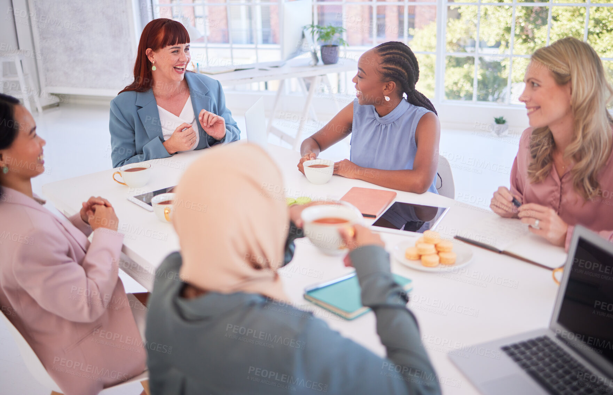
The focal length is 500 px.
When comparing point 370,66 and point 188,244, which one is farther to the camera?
point 370,66

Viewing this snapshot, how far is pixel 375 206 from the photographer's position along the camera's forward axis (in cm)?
162

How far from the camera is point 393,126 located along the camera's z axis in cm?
217

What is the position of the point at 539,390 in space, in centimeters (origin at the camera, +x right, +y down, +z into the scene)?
(39, 32, 83)

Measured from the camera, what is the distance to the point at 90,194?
1.85 meters

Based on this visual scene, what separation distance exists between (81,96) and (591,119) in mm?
7134

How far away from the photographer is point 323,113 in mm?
6035

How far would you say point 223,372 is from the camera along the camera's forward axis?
730 mm

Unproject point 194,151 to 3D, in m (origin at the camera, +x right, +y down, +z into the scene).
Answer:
(-0.53, -0.22, 2.35)

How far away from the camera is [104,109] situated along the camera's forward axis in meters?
6.86

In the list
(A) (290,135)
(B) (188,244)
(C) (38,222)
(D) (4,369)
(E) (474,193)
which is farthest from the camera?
(A) (290,135)

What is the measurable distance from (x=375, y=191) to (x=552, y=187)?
0.57 metres

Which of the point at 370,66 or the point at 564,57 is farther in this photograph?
the point at 370,66

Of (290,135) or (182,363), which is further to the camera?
(290,135)

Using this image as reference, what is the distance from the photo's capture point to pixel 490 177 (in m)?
4.11

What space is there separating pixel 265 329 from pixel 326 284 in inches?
17.4

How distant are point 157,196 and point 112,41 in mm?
5678

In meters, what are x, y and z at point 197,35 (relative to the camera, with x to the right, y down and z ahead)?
(-1.01, -1.51, 4.67)

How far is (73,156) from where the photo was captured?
15.9 ft

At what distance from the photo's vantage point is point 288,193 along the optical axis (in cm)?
175

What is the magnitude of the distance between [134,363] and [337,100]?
4.84 m

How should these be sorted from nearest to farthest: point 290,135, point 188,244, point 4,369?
point 188,244 < point 4,369 < point 290,135

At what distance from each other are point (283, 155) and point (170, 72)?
0.67 m
